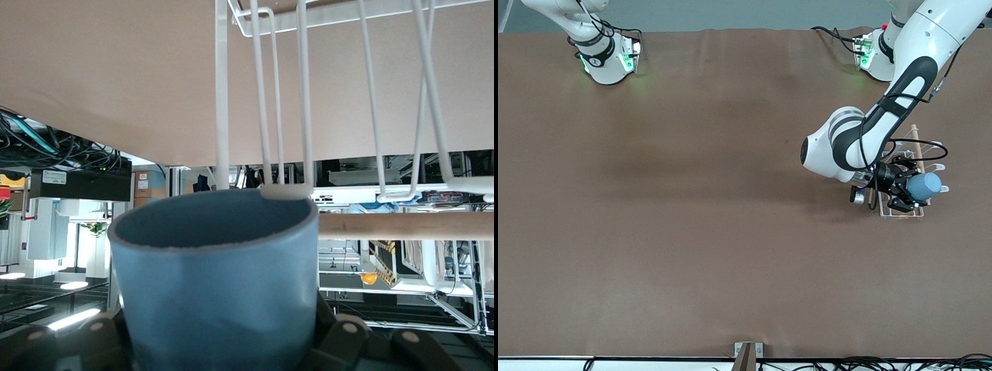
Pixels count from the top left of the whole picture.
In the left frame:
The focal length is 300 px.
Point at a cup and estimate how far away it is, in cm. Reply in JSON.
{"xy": [223, 286], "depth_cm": 7.7}
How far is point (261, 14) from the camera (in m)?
0.24
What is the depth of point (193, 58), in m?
0.31
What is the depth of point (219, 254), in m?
0.07
